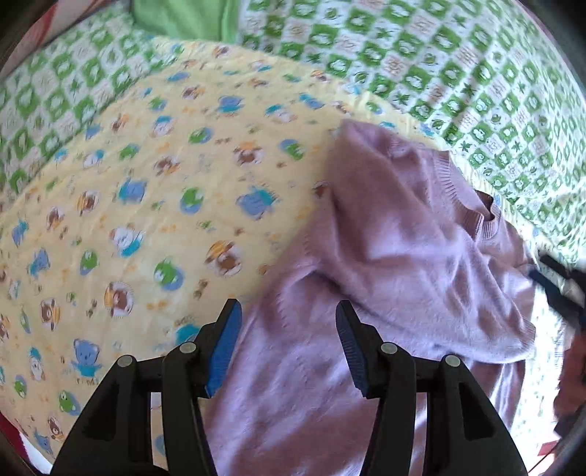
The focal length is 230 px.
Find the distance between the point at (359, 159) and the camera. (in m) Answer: About 0.210 metres
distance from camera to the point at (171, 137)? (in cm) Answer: About 22.5 centimetres
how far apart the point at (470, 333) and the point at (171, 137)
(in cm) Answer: About 41.7 centimetres
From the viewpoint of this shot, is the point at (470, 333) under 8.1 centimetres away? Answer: No
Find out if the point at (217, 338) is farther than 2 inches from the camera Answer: Yes
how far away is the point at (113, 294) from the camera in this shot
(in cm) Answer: About 14.8 centimetres
